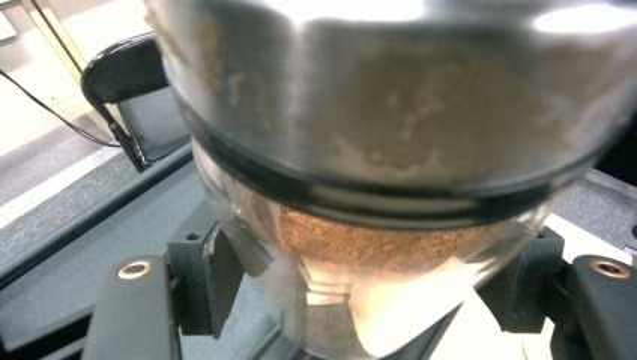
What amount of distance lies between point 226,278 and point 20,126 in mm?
1730

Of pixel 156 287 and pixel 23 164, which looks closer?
pixel 156 287

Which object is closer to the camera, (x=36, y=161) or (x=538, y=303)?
(x=538, y=303)

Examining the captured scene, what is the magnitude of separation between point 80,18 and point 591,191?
221.6 centimetres

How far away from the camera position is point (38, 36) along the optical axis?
116.9 cm

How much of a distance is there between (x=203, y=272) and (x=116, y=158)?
1.696 metres

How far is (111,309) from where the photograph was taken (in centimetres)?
5.6

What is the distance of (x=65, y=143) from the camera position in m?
1.533

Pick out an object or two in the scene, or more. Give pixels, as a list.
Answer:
- lid [391, 83]

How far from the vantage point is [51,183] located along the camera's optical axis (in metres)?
1.406

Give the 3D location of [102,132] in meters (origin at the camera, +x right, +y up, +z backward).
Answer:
(-1.032, 0.228, -1.548)

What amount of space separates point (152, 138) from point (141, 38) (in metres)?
0.368

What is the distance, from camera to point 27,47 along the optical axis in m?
1.165

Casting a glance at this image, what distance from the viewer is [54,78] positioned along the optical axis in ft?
4.198

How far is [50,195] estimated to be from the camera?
137.4 cm

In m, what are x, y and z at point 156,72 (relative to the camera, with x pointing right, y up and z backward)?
(-0.380, 0.254, -0.763)

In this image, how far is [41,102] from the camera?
50.49 inches

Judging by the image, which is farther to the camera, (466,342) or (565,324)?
(466,342)
